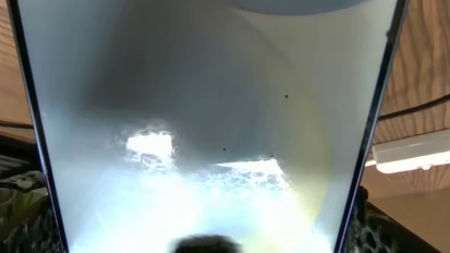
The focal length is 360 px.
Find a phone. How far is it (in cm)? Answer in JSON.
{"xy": [207, 7], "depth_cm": 6.5}
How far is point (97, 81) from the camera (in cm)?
7.1
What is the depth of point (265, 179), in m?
0.082
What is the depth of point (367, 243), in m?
0.082
